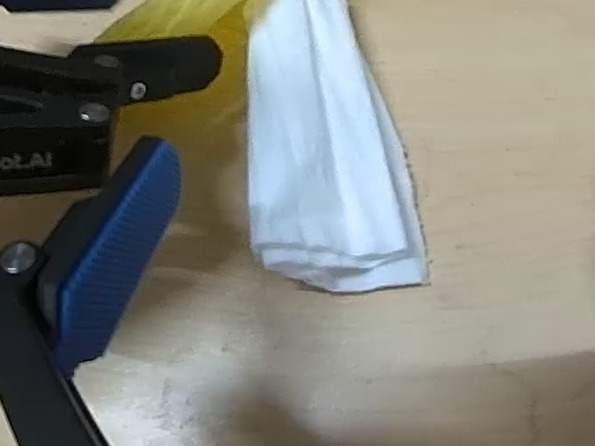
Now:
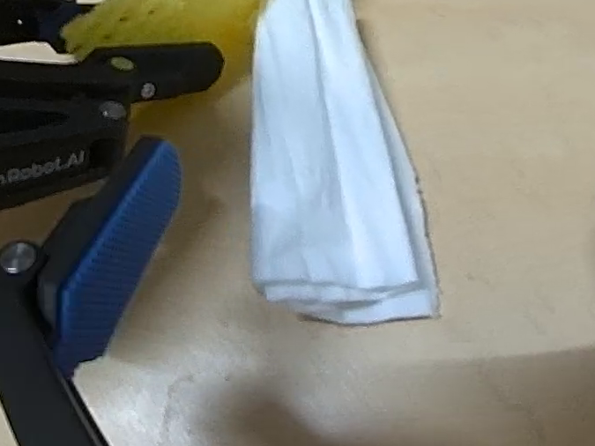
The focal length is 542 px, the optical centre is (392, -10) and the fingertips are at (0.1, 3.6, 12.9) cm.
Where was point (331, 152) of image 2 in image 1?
[325, 130]
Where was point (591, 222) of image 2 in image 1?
[586, 209]
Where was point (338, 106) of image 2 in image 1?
[331, 87]
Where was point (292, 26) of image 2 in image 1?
[286, 12]
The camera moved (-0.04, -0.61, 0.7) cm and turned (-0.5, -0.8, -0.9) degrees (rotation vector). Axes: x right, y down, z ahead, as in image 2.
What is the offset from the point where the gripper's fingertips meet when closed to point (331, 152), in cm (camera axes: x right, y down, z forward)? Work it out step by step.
Same point in image 1: (325, 130)
Lens distortion: too large to triangulate
Depth ≈ 15.1 cm
Right of the camera ≈ -1.8 cm
Down from the camera ≈ 4.7 cm
Offset = (right, down, depth) − fingertips = (-1.8, 4.7, 15.1) − (0.1, 3.6, 12.9) = (-1.9, 1.1, 2.2) cm
Between the fingers? no
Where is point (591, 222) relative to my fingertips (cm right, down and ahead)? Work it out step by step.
Same point in image 1: (586, 209)
Lens distortion: too large to triangulate
Depth ≈ 15.3 cm
Right of the camera ≈ 6.3 cm
Down from the camera ≈ 7.4 cm
Offset = (right, down, depth) − fingertips = (6.3, 7.4, 15.3) − (0.1, 3.6, 12.9) = (6.2, 3.8, 2.4) cm
Between the fingers? no
